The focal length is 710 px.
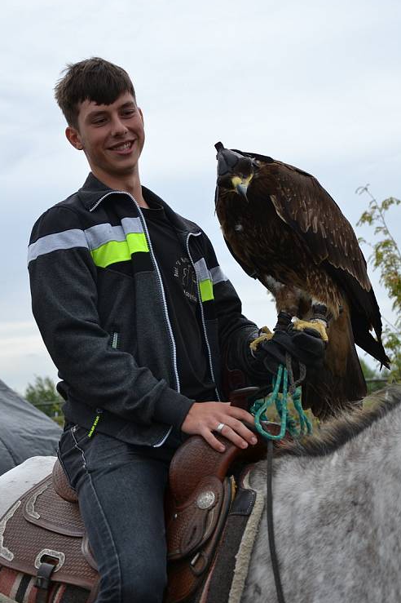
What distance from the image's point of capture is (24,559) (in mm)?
2431

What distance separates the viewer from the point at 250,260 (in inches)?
146

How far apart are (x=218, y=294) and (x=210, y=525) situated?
1.22 metres

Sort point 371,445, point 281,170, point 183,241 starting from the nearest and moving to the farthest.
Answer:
1. point 371,445
2. point 183,241
3. point 281,170

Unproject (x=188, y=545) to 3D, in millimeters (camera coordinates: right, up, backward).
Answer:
(-34, -710, -2078)

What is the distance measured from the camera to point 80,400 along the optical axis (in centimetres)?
250

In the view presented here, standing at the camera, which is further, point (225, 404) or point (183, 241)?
point (183, 241)

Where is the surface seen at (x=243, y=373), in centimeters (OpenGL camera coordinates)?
(17, -28, -281)

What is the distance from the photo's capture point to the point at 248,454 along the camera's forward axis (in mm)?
2349

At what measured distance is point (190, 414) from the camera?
7.53 ft

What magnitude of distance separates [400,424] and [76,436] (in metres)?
1.13

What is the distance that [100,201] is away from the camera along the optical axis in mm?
2687

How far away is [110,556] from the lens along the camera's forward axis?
2075mm

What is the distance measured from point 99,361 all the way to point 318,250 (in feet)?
5.26

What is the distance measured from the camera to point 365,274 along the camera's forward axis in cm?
382

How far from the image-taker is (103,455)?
232 cm

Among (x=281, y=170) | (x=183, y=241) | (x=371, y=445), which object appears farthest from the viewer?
(x=281, y=170)

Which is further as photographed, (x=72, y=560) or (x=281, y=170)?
(x=281, y=170)

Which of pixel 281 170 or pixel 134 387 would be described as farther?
pixel 281 170

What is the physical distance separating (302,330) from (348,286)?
1.15 meters

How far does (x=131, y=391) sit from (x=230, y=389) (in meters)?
0.62

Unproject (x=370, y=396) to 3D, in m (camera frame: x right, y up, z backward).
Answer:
(0.53, -0.29, -2.22)

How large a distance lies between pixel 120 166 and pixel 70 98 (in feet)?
1.12
